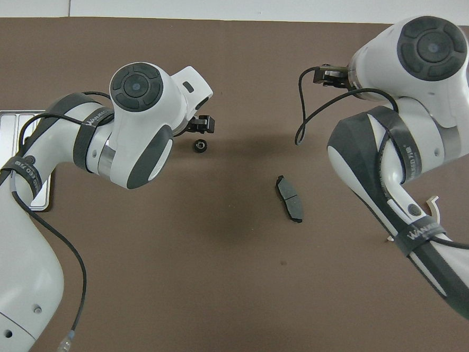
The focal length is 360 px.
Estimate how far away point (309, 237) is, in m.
0.855
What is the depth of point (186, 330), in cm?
82.4
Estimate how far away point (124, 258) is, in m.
0.849
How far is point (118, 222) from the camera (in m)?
0.856
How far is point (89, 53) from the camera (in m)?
0.916
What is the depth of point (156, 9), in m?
0.936
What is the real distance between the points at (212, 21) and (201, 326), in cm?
74.0
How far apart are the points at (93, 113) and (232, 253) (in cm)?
48.6
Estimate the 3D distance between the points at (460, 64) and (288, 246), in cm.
57.7
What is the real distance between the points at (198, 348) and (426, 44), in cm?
75.1
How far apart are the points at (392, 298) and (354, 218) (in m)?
0.201
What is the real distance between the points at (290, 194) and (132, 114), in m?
0.496
